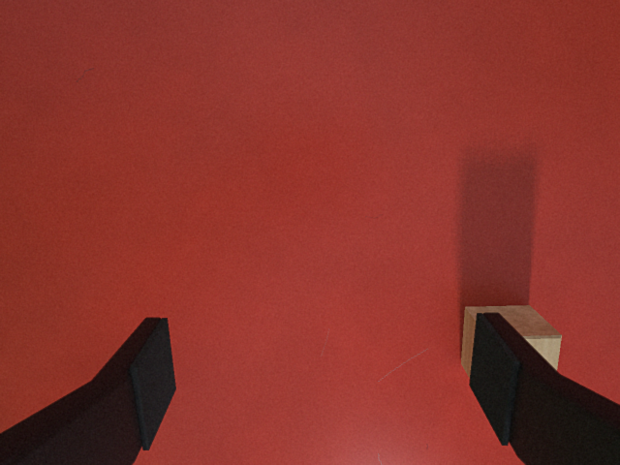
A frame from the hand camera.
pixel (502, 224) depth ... 22.3 cm.
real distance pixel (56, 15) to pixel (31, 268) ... 12.3 cm.
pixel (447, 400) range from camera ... 25.1 cm.
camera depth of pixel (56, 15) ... 19.9 cm.
